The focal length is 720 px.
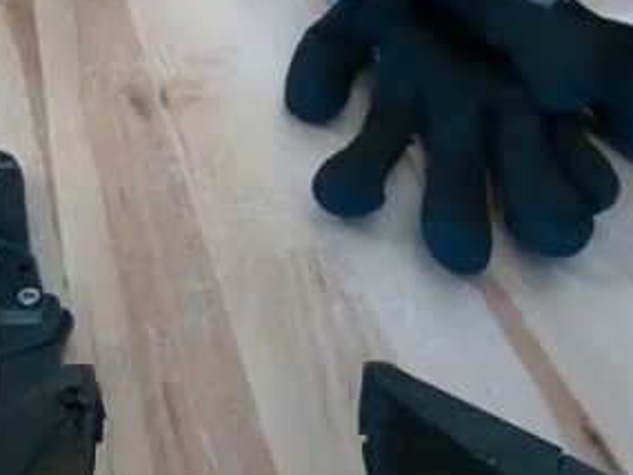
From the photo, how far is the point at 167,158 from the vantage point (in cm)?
25.1

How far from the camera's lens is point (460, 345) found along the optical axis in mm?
215

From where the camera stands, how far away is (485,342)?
8.57 inches

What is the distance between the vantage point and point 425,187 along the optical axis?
25.1cm

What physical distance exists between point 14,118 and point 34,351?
0.384 ft

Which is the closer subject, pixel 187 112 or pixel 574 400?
pixel 574 400

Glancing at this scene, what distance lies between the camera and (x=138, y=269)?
20.9cm

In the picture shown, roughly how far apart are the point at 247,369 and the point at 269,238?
53 millimetres

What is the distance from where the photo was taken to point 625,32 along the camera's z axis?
1.100 ft

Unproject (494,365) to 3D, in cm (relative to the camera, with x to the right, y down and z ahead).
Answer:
(4.8, 3.6, 21.2)

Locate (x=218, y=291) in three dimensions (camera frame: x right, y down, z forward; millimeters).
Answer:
(-29, 16, 210)

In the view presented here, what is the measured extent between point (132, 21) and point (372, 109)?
12.0cm

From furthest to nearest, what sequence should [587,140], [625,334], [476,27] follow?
[476,27] > [587,140] > [625,334]

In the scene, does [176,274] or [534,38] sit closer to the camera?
[176,274]

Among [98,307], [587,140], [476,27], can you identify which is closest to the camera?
[98,307]

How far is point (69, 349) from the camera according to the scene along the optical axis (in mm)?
183

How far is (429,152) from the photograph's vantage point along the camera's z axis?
10.58 inches

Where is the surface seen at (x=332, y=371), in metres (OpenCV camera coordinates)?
(0.003, 0.036, 0.197)

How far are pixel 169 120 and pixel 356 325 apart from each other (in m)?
0.11

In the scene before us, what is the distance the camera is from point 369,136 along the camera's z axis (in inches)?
10.37

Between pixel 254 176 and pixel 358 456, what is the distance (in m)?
0.11

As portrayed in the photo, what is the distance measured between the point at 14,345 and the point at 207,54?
7.03 inches

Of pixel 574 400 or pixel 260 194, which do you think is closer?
pixel 574 400
